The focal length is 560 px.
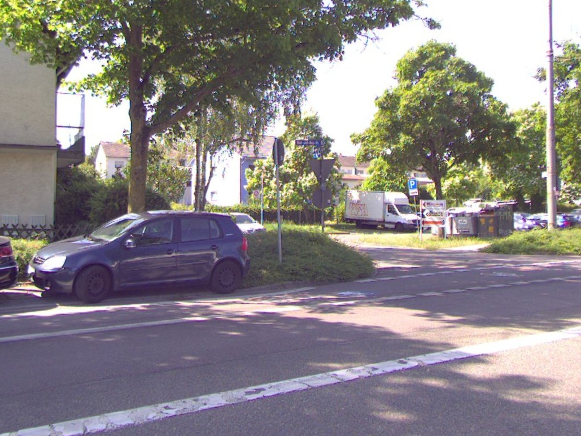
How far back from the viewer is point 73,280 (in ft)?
29.0

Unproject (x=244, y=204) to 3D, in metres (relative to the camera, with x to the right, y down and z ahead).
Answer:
(-4.25, -1.21, 50.76)

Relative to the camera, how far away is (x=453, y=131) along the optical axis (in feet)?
101

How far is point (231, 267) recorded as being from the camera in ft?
34.8

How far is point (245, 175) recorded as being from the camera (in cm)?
4777

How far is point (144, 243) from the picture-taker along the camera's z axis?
9562 mm

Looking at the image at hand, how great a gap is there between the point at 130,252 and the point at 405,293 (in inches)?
187

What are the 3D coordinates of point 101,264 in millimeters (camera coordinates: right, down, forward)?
(-3240, 771, 9223)

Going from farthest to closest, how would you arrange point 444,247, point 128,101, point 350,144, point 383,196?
point 383,196
point 350,144
point 444,247
point 128,101

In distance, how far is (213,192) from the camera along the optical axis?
63897mm

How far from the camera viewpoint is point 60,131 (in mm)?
18623

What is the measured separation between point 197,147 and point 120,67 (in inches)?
268

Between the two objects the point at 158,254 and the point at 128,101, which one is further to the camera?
the point at 128,101

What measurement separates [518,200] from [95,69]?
62.5 metres

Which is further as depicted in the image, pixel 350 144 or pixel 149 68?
pixel 350 144

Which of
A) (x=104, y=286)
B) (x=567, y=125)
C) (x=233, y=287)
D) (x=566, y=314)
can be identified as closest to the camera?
(x=566, y=314)

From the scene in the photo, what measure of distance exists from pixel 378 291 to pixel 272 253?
3504mm

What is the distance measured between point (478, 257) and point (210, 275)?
32.3 feet

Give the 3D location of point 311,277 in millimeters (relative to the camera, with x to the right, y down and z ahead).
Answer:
(415, 1215, 12180)

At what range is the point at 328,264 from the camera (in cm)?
1281

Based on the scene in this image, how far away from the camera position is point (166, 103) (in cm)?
1334

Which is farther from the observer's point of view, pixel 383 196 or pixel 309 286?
pixel 383 196

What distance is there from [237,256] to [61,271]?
3.41 m
